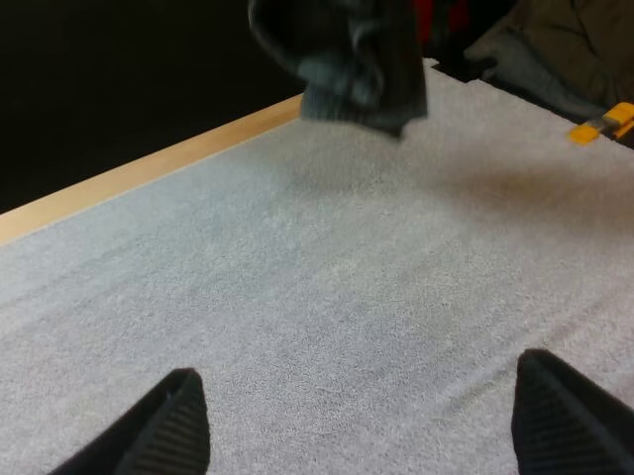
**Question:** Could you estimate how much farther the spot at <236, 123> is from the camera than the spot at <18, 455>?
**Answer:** 32.6 cm

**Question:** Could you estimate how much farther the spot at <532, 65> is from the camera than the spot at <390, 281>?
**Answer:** 29.7 cm

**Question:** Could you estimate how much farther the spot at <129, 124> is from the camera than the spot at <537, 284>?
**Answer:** 38.9 cm

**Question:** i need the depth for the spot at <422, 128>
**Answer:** 72.8 cm

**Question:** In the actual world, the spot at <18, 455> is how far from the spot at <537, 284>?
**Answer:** 42.5 cm

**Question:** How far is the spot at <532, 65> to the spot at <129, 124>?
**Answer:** 59.0 cm

